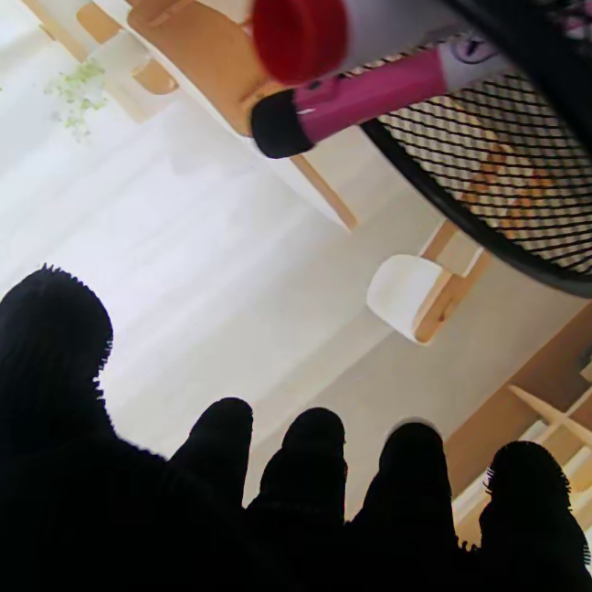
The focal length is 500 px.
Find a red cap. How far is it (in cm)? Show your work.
Pixel: (297, 16)
Opposite edges: (254, 37), (346, 16)
Size in the image = sqrt((346 - 254)**2 + (37 - 16)**2) = 94 px
Physical size ~ 1.3 cm
Distance = focal length * physical size / size in the image = 500 * 1.3 / 94 = 6.9 cm
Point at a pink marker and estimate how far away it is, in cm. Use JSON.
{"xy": [301, 115], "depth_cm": 12.3}
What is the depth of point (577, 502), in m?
0.260
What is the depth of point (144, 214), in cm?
33.6
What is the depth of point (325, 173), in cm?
33.3
